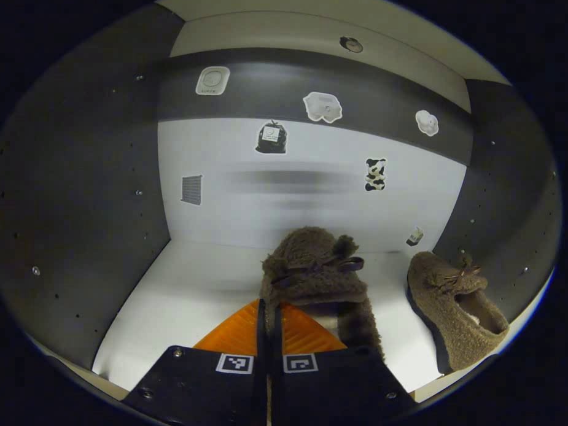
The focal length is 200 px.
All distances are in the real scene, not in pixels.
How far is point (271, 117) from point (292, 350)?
230 mm

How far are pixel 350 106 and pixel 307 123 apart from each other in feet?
0.19

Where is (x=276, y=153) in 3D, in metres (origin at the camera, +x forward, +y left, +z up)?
(0.217, 0.009, 0.078)

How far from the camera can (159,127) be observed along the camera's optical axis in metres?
0.19

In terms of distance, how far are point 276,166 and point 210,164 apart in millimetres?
80

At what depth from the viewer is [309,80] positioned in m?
0.17

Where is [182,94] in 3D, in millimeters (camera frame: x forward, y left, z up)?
(169, 116, 162)

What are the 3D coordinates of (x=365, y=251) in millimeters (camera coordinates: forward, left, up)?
(300, -136, -71)

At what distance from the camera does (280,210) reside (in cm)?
25.7

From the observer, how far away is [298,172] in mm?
230

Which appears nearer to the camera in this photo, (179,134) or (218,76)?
(218,76)

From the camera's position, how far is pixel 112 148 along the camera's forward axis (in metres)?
0.12

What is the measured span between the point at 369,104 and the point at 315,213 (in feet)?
0.58

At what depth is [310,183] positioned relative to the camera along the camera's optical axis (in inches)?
9.37

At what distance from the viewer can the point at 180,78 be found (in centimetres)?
15.6

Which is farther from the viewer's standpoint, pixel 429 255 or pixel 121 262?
pixel 429 255

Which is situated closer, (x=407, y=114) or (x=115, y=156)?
(x=115, y=156)

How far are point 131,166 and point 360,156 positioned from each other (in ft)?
0.87

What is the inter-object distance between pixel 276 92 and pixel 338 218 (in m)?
0.20

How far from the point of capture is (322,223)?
0.882 feet

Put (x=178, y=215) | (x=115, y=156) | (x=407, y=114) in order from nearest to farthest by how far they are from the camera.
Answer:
(x=115, y=156), (x=407, y=114), (x=178, y=215)

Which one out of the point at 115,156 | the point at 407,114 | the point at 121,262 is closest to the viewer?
the point at 115,156

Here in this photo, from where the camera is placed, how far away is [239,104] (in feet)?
0.60
